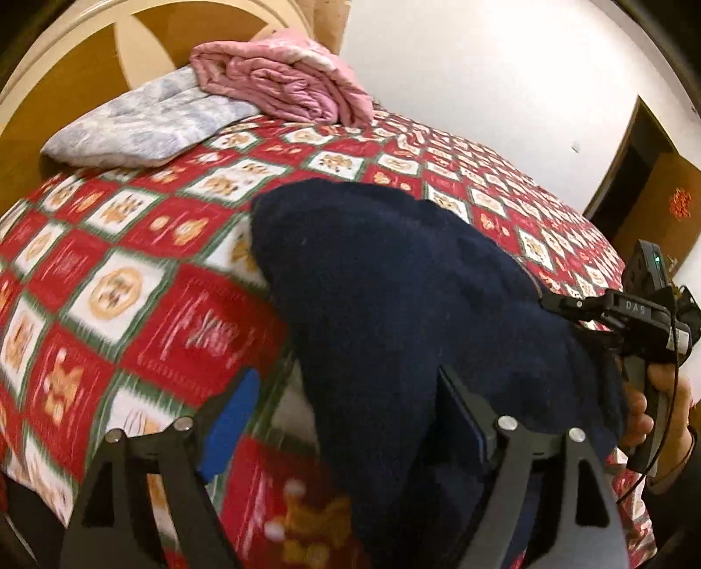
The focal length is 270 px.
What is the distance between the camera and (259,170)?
0.307 metres

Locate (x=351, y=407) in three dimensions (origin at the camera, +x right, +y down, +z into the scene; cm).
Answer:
(0.3, 4.1, 9.5)

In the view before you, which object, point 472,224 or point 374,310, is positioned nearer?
point 374,310

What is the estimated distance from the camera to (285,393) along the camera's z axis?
0.444 ft

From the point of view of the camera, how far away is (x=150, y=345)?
0.430ft

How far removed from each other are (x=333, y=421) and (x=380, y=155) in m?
0.479

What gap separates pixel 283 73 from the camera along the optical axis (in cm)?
44.7

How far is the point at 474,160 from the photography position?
0.736 meters

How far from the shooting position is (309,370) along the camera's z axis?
113 millimetres

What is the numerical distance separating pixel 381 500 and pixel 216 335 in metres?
0.125

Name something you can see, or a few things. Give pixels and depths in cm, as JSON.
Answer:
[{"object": "red patterned bedspread", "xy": [144, 271], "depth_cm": 16.4}]

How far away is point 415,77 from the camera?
129.7 cm

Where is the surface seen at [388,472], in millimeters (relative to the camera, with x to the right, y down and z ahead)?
(17, 63, 82)

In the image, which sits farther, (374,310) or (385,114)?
(385,114)

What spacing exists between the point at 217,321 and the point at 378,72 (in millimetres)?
1929

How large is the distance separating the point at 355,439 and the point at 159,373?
0.115 metres

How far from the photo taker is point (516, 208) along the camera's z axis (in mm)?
493

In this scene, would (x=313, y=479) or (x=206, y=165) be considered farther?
(x=206, y=165)
